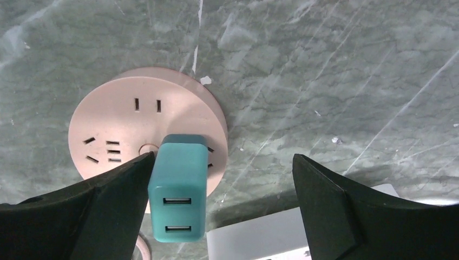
Would you disagree or agree with calling it a mistake to say the round pink socket hub is right of the gripper from the camera's view? Format: JSON
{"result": "agree"}
To approach the round pink socket hub from its side facing away from the gripper, should you come in from the right or left, in the camera's view? Format: JSON
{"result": "left"}
